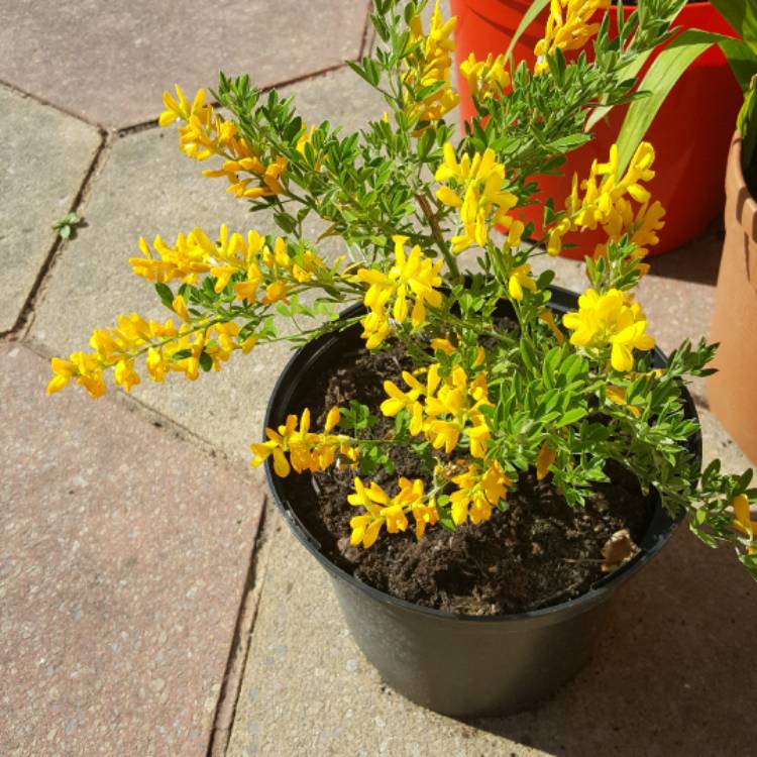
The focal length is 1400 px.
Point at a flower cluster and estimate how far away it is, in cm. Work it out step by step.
Pixel: (152, 349)
Endpoints: (53, 369), (253, 335)
Size in the image = √((253 - 53)² + (369 - 335)²) = 203 px
Physical size ≈ 9.1 cm
Depth = focal length · physical size / size in the image = 1400 · 9.1 / 203 = 62.8 cm
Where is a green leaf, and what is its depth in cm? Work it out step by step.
Pixel: (660, 88)
Endpoints: (618, 172), (697, 29)
Size in the image = √((697 - 618)² + (172 - 29)²) = 163 px
Physical size ≈ 9.1 cm
Depth = focal length · physical size / size in the image = 1400 · 9.1 / 163 = 78.2 cm
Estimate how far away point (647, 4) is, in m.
0.607
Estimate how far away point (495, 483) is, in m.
0.609
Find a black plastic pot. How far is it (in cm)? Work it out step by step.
Pixel: (447, 638)
Endpoints: (272, 396), (553, 689)
Size in the image = √((553 - 272)² + (689 - 396)²) = 406 px
Physical size ≈ 21.9 cm
Depth = focal length · physical size / size in the image = 1400 · 21.9 / 406 = 75.5 cm
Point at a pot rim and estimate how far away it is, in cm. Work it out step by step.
Pixel: (513, 618)
Endpoints: (267, 469), (652, 554)
Size in the image = √((652 - 267)² + (554 - 469)²) = 394 px
Physical size ≈ 19.5 cm
Depth = focal length · physical size / size in the image = 1400 · 19.5 / 394 = 69.3 cm
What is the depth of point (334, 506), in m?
0.753
